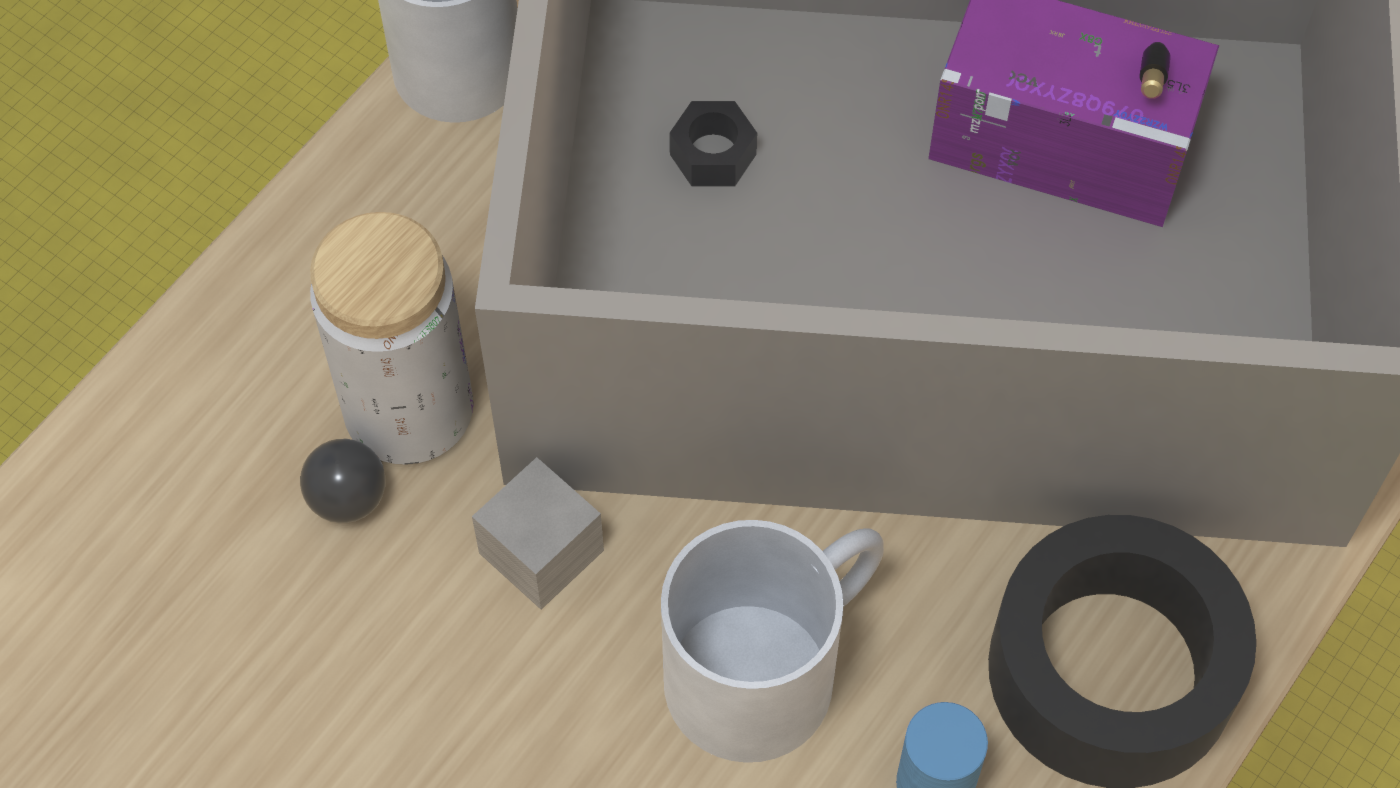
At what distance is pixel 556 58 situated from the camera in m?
1.148

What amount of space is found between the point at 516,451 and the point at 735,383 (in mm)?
131

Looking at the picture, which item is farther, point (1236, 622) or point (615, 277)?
point (615, 277)

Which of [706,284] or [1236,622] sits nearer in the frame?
[1236,622]

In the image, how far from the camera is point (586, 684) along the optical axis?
1124 mm

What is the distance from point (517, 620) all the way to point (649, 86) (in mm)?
303

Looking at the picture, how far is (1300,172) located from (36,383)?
1.359m

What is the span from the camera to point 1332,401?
3.382ft

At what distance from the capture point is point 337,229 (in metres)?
1.075

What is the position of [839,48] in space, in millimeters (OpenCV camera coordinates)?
(73, -181, 1285)

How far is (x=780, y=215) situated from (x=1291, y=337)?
26.0 centimetres

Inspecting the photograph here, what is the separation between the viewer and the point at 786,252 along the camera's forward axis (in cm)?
122.7

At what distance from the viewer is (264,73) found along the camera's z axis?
94.86 inches

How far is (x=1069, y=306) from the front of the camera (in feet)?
3.980

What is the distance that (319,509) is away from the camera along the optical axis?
44.79 inches

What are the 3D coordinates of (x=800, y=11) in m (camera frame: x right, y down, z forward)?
(0.053, -0.202, 1.296)
